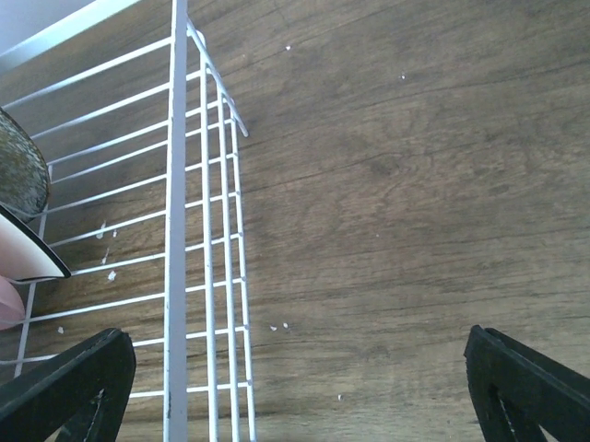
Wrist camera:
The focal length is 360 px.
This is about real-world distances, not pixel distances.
The Euclidean distance from the spot at pixel (313, 75) to the spot at pixel (194, 101) measures 113 millimeters.
Of the spot at pixel (565, 94) and the spot at pixel (86, 250), the one with the larger depth is the spot at pixel (86, 250).
Measured from the camera, the spot at pixel (308, 232) is 244 millimeters away.
Measured point to point, the spot at pixel (565, 94) and the spot at pixel (86, 250) are 373 millimeters apart.
The spot at pixel (313, 75) has a depth from the camera of 284 millimeters.
Taking depth into account, the spot at pixel (300, 215) and the spot at pixel (454, 403) are 142 millimeters apart.
The camera sees the spot at pixel (194, 101) at a depth of 322 millimeters.
